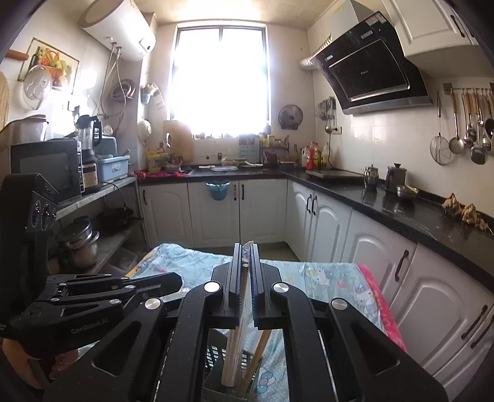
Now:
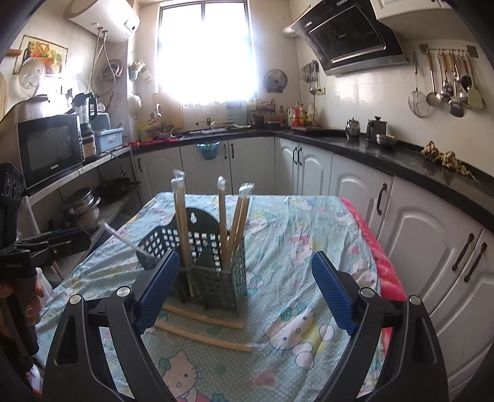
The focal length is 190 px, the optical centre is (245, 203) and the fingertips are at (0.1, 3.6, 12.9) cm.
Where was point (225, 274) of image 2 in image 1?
[239, 400]
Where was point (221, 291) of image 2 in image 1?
out of view
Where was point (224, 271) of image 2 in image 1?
[238, 398]
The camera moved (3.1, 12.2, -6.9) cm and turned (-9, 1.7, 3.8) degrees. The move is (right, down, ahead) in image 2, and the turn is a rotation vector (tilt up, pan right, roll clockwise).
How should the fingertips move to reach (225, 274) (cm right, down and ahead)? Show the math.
Same point in image 1: (239, 400)
Lens distortion: too large to triangulate
Depth ≈ 24.3 cm
Right of the camera ≈ -2.7 cm
Down from the camera ≈ 9.6 cm
From the fingertips = (right, down, depth) − fingertips = (-2.7, 9.6, 24.3) − (0.1, 3.6, 12.9) = (-2.8, 6.0, 11.4) cm
Between the fingers? no
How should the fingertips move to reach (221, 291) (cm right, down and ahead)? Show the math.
Same point in image 1: out of view, so can't triangulate
Depth ≈ 26.4 cm
Right of the camera ≈ -3.6 cm
Down from the camera ≈ 13.4 cm
From the fingertips = (right, down, depth) − fingertips = (-3.6, 13.4, 26.4) − (0.1, 3.6, 12.9) = (-3.7, 9.8, 13.5) cm
Between the fingers? no
